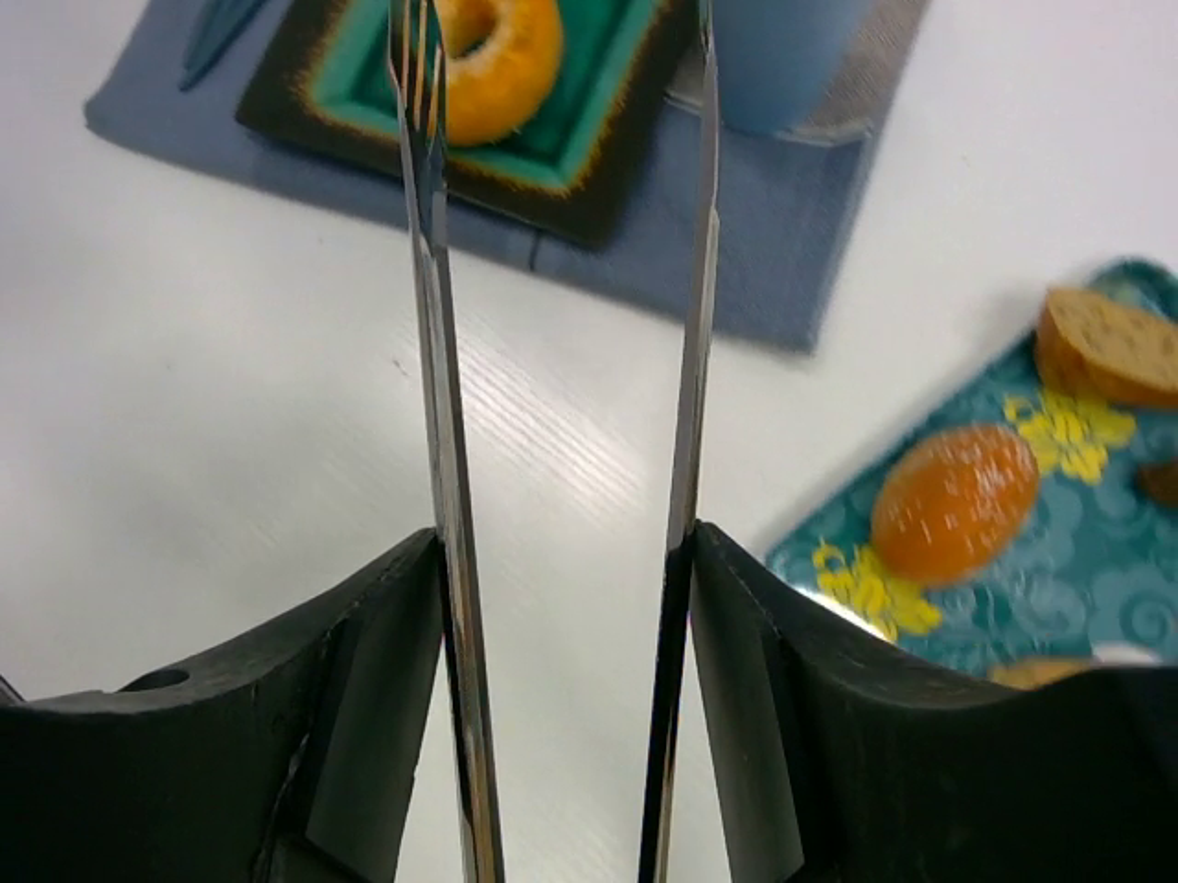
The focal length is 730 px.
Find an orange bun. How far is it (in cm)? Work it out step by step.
Position in the image: (954, 501)
Opposite edges: (891, 571), (1015, 435)
Span in pixels = sqrt((1015 - 891)^2 + (571 - 435)^2) = 184 px
True span: about 7.8 cm
Depth = focal length * true span / span in pixels = 730 * 7.8 / 184 = 30.9 cm
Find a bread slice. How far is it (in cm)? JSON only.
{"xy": [1105, 346], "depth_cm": 31.1}
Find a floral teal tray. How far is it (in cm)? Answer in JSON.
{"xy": [1086, 571], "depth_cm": 33.3}
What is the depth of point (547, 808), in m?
0.327
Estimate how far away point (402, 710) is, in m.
0.114
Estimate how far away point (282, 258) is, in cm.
38.0
